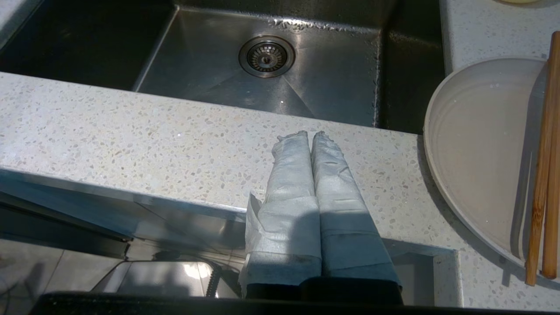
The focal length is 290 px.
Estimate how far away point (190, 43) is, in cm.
62.0
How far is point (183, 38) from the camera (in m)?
0.63
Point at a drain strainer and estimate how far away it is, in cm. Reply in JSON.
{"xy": [267, 55], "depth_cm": 60.2}
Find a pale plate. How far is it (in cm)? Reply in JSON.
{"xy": [481, 129], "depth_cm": 25.3}
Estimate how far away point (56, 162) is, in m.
0.25
